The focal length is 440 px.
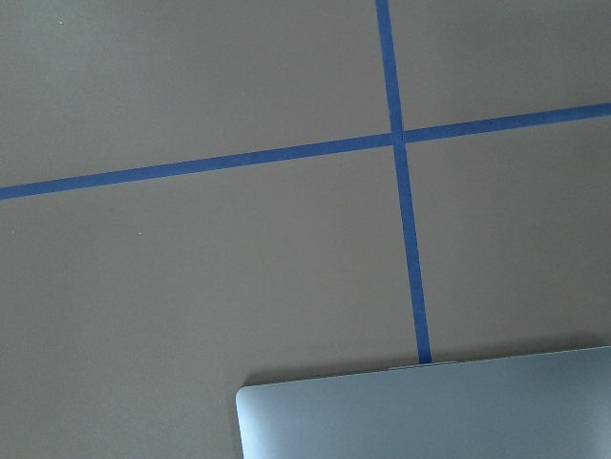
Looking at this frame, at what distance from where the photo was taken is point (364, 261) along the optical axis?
0.364m

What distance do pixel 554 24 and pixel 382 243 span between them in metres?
0.217

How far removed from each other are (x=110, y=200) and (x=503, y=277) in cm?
33.2

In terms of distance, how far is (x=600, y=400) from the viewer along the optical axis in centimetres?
34.4

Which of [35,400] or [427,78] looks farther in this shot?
[35,400]

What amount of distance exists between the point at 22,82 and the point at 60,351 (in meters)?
0.234

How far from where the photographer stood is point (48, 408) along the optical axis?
38.8 cm

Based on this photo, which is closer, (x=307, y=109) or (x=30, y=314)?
(x=307, y=109)

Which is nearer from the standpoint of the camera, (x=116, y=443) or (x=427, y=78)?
(x=427, y=78)

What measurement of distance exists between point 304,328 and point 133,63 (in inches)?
10.38

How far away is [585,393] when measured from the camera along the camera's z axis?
0.345 m

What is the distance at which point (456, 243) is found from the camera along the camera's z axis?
14.10 inches

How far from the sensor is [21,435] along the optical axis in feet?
1.283

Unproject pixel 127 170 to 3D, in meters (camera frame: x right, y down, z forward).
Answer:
(-0.151, -0.051, 0.375)

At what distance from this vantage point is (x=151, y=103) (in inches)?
14.61

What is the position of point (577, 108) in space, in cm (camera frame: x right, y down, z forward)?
(21.3, -9.6, 34.7)

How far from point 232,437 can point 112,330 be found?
0.138 m

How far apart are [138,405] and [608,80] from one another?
46.7cm

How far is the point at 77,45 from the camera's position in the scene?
1.226 ft

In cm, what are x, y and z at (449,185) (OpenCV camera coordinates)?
(11.6, -3.7, 35.7)

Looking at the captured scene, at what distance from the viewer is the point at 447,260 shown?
35.9 cm
